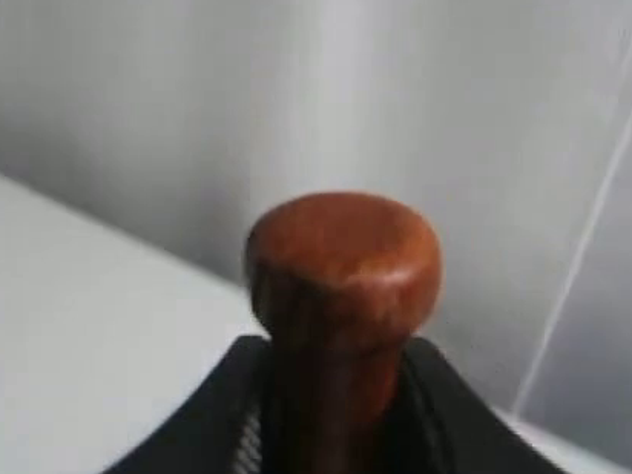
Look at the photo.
pestle visible: yes
the surface at <158, 60> distance from viewpoint: 64.9 centimeters
3D distance between the surface at <401, 32> and the surface at <109, 190>: 36.6 centimeters
